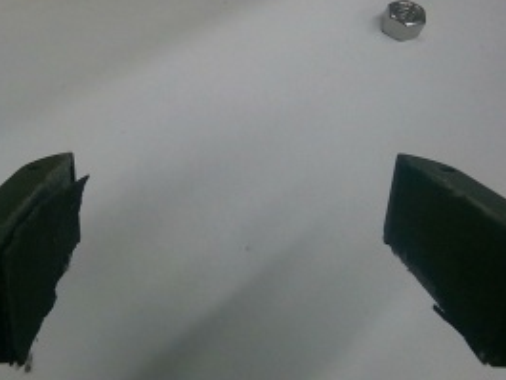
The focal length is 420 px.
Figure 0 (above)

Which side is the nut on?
Right
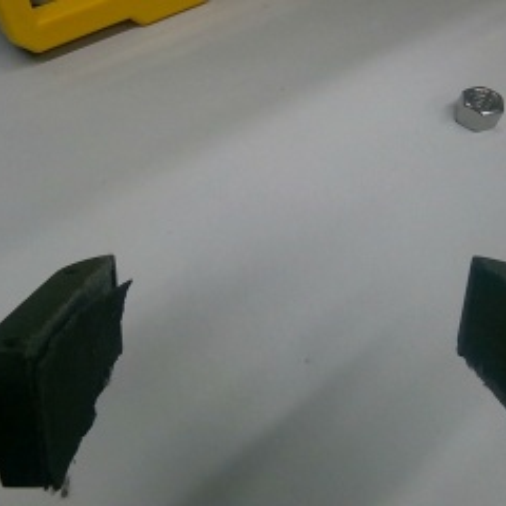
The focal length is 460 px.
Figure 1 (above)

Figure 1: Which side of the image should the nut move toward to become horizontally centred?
Left
